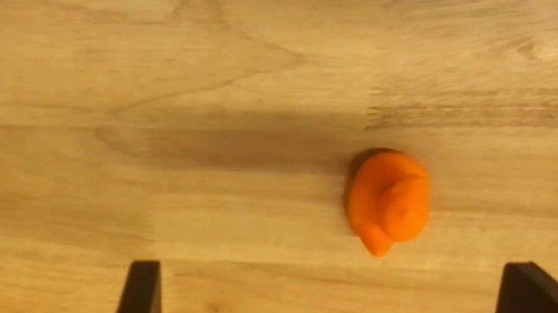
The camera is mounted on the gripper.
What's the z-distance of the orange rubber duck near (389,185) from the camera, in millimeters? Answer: 291 millimeters
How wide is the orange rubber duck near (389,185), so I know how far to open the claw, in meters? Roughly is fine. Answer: 0.04 meters
